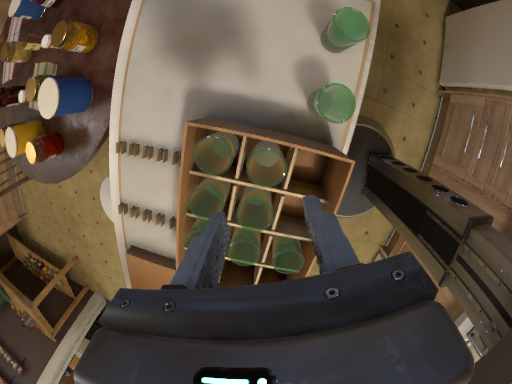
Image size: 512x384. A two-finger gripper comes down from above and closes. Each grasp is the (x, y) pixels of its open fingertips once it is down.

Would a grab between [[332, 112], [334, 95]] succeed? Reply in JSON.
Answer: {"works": false, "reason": "too_narrow"}

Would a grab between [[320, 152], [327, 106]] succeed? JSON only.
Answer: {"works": false, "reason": "blocked"}

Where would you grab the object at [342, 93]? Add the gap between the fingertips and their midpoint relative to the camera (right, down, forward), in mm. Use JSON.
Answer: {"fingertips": [[327, 77], [330, 129]], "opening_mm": 71, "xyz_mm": [97, -116, 257]}

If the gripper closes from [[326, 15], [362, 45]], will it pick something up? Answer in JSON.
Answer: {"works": true}

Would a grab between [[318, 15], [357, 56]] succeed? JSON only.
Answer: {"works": true}

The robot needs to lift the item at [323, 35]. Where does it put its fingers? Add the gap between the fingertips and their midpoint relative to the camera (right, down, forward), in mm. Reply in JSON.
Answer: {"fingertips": [[324, 13], [362, 49]], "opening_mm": 71, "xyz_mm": [117, -214, 215]}

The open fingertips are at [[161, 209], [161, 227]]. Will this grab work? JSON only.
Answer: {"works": true}

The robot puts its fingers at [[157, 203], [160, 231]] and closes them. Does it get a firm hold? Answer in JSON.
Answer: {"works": true}

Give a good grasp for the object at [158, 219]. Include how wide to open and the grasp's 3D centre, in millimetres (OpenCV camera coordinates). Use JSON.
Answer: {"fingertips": [[158, 229], [164, 206]], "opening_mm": 59, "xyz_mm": [-187, 52, 395]}

